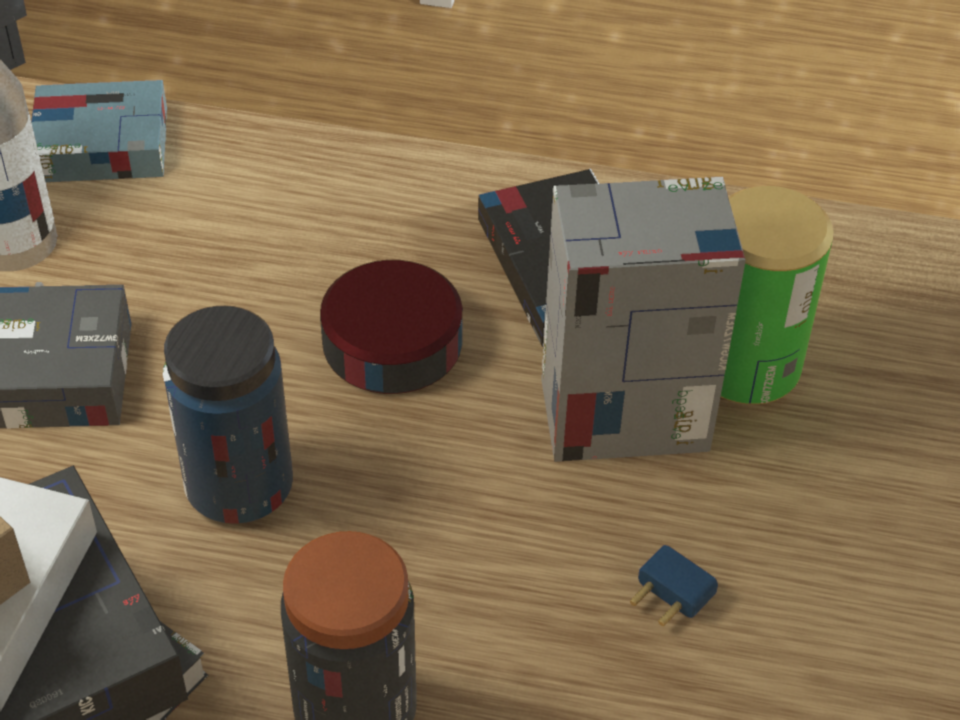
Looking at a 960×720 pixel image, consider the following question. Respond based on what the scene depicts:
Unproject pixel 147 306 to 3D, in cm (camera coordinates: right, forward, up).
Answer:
(-20.6, 107.7, 3.3)

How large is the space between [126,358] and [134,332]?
0.081 feet

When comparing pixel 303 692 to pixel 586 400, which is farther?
pixel 586 400

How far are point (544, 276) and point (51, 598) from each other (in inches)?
15.16

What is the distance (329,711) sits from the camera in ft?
2.74

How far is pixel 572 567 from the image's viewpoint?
3.127 ft

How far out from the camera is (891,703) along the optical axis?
900mm

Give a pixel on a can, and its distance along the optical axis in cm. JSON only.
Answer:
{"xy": [775, 291], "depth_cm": 95.4}

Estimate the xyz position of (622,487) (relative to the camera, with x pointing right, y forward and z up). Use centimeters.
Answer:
(8.1, 99.0, -7.3)

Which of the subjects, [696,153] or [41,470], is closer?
[41,470]

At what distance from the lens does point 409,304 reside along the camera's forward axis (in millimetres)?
1033

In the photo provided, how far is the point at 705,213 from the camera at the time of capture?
909 millimetres

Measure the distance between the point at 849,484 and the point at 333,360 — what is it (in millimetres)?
308

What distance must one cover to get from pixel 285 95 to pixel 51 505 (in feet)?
5.53

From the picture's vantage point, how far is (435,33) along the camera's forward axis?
2550 mm

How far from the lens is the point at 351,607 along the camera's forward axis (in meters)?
0.79

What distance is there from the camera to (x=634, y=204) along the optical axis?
2.995ft

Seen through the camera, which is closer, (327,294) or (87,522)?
(87,522)
